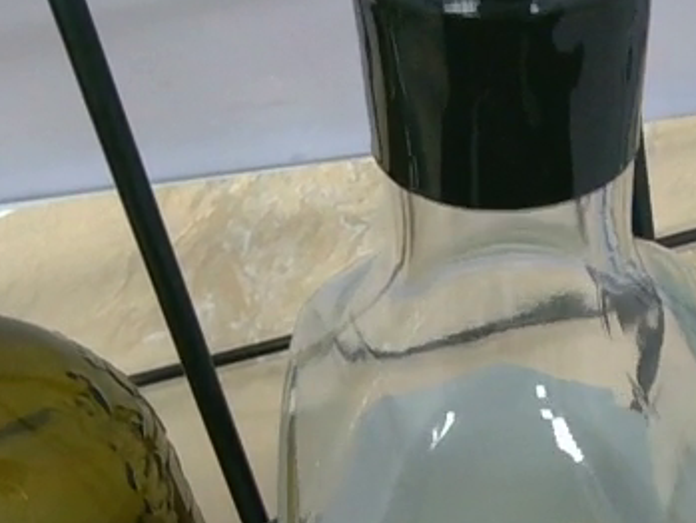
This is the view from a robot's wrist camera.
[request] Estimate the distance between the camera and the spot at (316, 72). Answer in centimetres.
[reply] about 32.6 centimetres
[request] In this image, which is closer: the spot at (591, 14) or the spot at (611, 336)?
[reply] the spot at (591, 14)
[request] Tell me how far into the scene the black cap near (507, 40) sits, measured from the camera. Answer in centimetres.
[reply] about 8.0 centimetres
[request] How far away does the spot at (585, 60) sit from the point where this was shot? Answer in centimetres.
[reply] about 8.2 centimetres
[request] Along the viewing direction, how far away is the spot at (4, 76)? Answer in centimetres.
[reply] about 32.1 centimetres
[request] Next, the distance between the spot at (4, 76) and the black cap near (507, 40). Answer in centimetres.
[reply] about 27.5 centimetres
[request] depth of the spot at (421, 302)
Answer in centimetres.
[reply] about 10.4 centimetres
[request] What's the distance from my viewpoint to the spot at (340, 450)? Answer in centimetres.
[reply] about 11.2 centimetres
